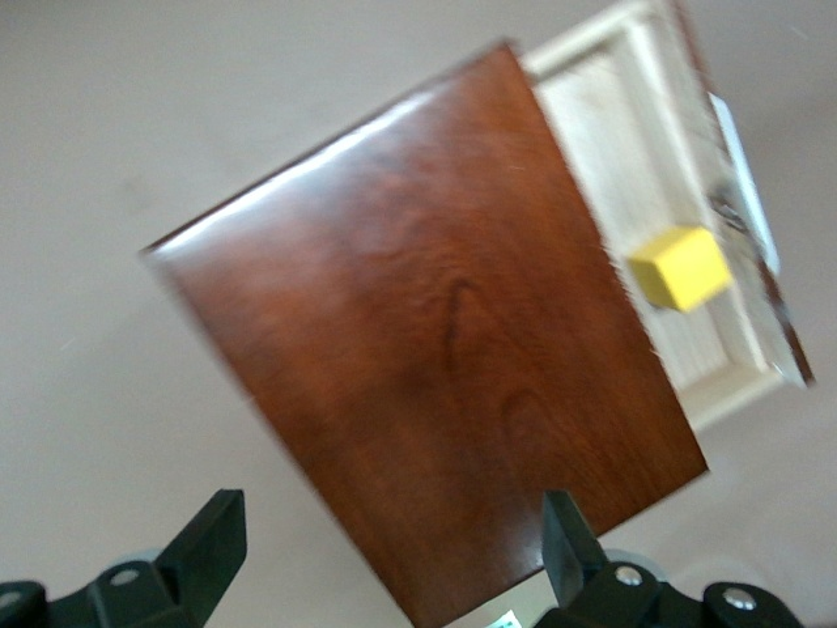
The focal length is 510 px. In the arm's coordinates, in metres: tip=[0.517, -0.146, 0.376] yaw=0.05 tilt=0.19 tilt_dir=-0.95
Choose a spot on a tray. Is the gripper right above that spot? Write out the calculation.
Tray: pixel (654, 157)
Spot straight below the gripper: (379, 351)
Offset right in the image ~ 0.231 m
Offset up in the image ~ 0.125 m
Image right, in the arm's axes = (cos(yaw), sin(yaw)) = (cos(0.05), sin(0.05)) = (0.999, 0.050)
Image up, in the arm's axes = (-sin(yaw), cos(yaw)) = (-0.050, 0.999)
Move = offset right * image right + offset up * image up = 0.231 * (0.999, 0.050) + 0.125 * (-0.050, 0.999) = (0.225, 0.136) m
Target = tip + move = (0.517, -0.146) + (0.225, 0.136) = (0.742, -0.010) m
Distance to move = sqrt(0.225**2 + 0.136**2) = 0.263 m
Lined up (within 0.02 m)? 0.263 >= 0.02, so no
